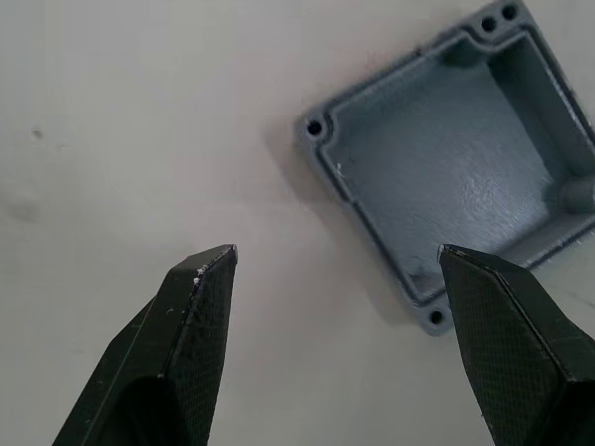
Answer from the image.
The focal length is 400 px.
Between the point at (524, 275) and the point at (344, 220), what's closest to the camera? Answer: That's the point at (524, 275).
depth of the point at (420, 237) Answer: Its depth is about 127 mm.
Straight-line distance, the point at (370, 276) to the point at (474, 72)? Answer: My estimate is 75 mm.
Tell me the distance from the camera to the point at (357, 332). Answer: About 124 mm.
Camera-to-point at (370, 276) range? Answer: It's 127 mm away.
